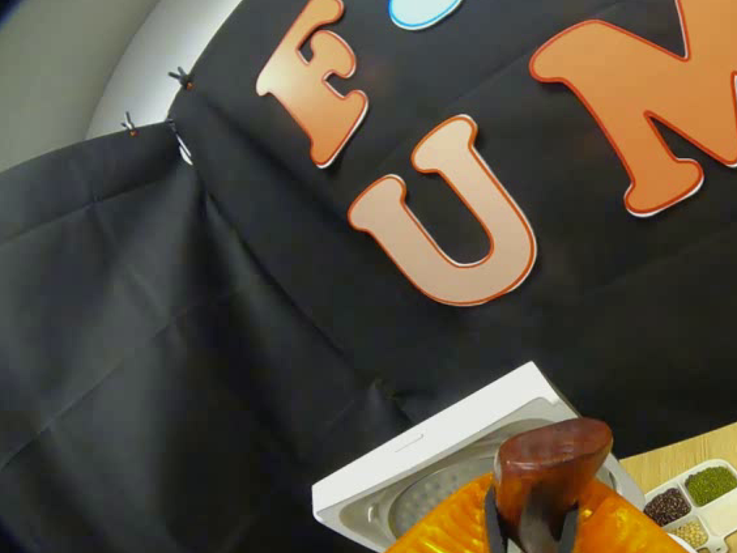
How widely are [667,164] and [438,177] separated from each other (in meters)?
0.347

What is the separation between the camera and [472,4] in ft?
1.642

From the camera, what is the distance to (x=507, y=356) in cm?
71.2

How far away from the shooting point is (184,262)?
0.882m

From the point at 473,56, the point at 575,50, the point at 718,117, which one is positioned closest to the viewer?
the point at 718,117

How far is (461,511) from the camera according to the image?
10.6 centimetres

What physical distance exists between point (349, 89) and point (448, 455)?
2.201 feet

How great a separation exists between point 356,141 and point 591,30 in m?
0.436

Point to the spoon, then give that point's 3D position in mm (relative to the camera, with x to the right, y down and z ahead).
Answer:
(552, 463), at (42, 54, 88)

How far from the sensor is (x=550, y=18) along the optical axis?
43.9 centimetres

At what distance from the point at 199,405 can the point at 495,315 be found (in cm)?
58.1

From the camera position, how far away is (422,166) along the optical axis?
0.648 meters

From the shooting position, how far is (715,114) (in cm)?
35.4

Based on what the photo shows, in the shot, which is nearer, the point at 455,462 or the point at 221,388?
the point at 455,462

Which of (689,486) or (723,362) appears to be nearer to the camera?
(689,486)

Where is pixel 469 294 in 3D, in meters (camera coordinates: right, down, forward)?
(0.171, 0.035, 0.696)

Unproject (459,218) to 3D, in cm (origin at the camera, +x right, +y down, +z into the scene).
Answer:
(14.2, -10.4, 65.2)

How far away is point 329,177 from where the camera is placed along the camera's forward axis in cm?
78.5
